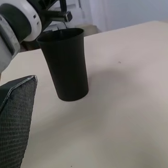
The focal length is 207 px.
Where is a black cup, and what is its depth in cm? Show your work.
Location: (64, 64)
Endpoints: (48, 66), (85, 63)
Size in pixels = sqrt((85 - 48)^2 + (66 - 63)^2) = 37 px
Actual size ≈ 6.2 cm
Distance = focal length * actual size / size in pixels = 207 * 6.2 / 37 = 34.7 cm
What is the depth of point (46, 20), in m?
0.267
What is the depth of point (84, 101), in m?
0.342
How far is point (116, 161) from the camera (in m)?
0.222
